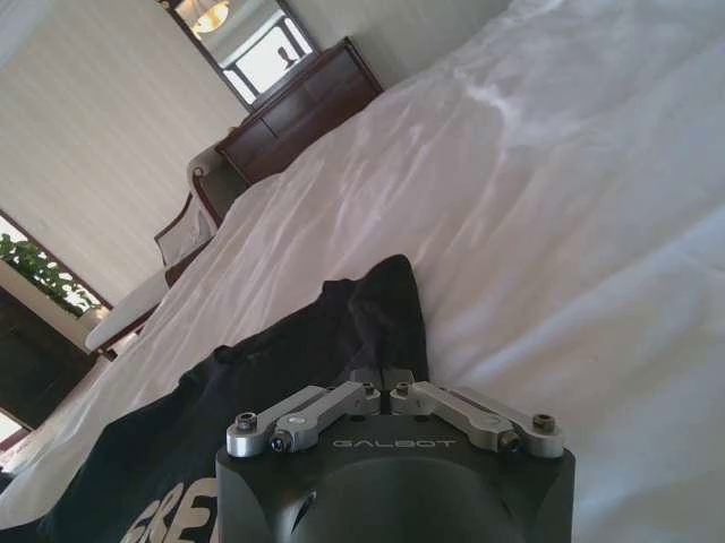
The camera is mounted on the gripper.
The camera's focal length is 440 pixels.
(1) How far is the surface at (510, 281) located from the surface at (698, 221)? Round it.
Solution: About 11 centimetres apart.
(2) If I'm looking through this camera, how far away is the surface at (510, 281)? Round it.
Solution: Depth: 32 centimetres.
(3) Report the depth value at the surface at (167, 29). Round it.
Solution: Maybe 316 centimetres.
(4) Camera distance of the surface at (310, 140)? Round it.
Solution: 303 centimetres.
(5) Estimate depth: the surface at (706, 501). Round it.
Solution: Roughly 16 centimetres.
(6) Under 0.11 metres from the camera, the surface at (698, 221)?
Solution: no
